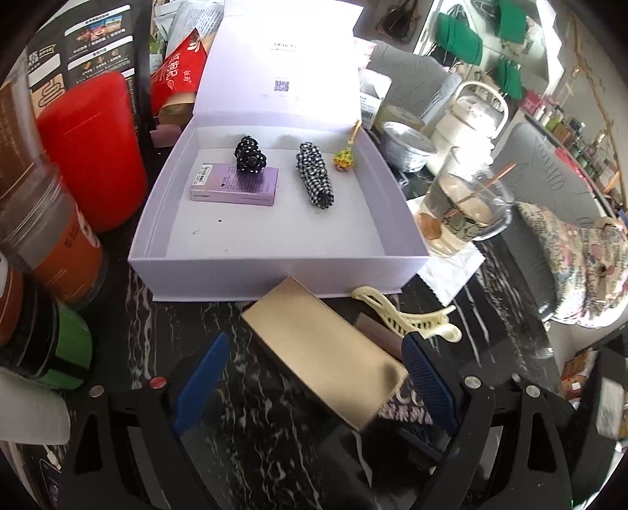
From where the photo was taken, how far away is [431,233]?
241 mm

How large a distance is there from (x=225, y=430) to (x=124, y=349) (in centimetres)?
10.2

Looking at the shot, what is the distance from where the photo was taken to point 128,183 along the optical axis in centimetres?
17.6

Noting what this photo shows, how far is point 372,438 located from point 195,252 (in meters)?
0.214

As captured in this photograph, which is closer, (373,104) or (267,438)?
(267,438)

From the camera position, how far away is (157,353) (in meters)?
0.148

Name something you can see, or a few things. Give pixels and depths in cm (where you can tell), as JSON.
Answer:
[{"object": "gold box", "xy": [326, 353], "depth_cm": 12.8}, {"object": "spoon", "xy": [429, 226], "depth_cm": 24.0}, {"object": "open lilac box", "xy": [275, 271], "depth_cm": 15.8}, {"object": "green-banded tin", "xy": [67, 349]}, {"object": "white kettle", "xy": [471, 122], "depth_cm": 25.9}, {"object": "purple packet", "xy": [236, 184], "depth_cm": 22.8}]

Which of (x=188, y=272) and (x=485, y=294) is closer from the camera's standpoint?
(x=188, y=272)

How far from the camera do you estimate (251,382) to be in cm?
15.5

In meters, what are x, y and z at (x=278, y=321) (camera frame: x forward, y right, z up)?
(0.143, -0.021, -0.034)

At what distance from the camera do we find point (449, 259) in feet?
0.850

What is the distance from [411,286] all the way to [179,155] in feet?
0.902

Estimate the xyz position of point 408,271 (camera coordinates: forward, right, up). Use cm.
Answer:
(18.6, 7.8, -0.5)

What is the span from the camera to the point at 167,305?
0.170 meters

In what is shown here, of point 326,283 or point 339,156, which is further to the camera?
point 339,156

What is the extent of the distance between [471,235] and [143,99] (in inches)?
17.01

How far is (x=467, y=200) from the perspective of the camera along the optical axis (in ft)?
0.611

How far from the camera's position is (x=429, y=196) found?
23.1 centimetres
